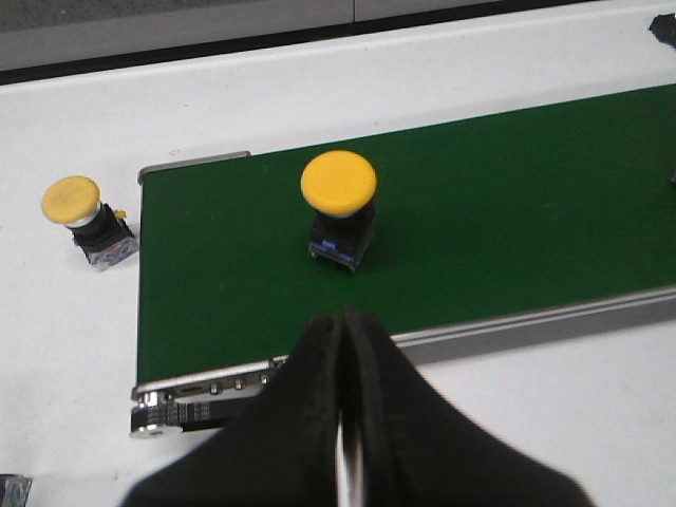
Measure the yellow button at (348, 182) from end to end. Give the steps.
Actual span: about 3.8 cm
Edge pixels: (301, 182), (376, 182)
Span in the image = 376 - 301 = 75 px
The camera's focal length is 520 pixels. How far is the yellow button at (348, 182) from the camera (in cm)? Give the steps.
Depth = focal length * actual span / span in the image = 520 * 3.8 / 75 = 26.3 cm
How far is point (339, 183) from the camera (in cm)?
26.1
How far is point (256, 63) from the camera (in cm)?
51.2
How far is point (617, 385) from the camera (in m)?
0.346
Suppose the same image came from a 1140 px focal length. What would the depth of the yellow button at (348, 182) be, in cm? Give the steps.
Depth = focal length * actual span / span in the image = 1140 * 3.8 / 75 = 57.8 cm
